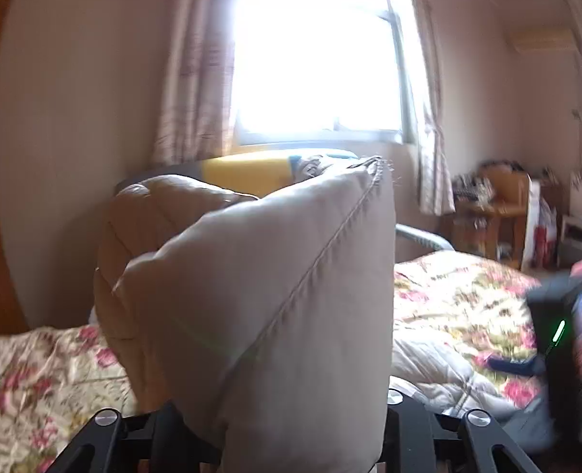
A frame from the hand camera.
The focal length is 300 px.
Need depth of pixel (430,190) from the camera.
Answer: Around 1.66 m.
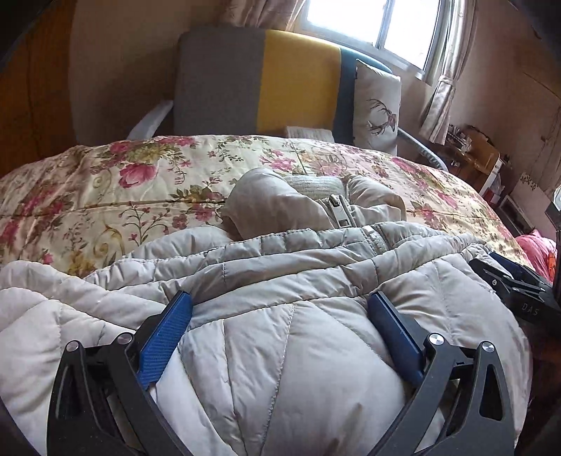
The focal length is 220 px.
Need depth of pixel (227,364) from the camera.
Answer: Around 0.08 m.
